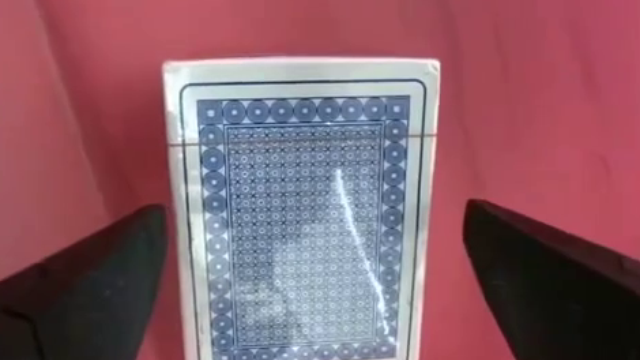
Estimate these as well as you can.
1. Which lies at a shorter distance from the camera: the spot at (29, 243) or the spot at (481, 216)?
The spot at (481, 216).
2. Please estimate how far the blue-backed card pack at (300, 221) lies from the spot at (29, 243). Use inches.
3.2 inches.
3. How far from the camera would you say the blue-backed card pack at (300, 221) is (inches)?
4.4 inches.
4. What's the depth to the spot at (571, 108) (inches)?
5.6 inches.
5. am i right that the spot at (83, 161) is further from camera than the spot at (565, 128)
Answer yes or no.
No.
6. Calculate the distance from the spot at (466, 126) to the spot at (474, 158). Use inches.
0.4 inches.
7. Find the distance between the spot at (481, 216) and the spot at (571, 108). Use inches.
2.5 inches.
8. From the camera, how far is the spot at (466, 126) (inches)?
5.4 inches.
